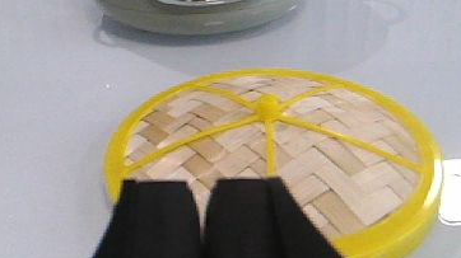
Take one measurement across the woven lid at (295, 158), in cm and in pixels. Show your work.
Physical size ≈ 21.3 cm
Edge pixels: (135, 111), (436, 201)
Size in pixels = √((436 − 135)² + (201 − 111)²) = 314 px
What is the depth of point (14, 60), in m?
0.601
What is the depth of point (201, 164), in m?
0.383
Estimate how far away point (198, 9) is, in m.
0.577
